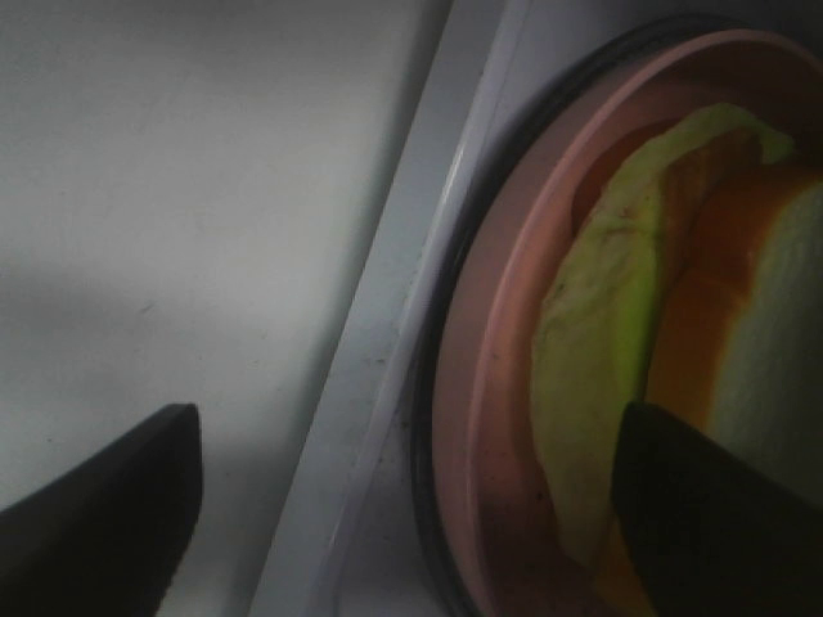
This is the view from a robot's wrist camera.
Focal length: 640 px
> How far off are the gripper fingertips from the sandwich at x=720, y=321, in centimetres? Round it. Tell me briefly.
11cm away.
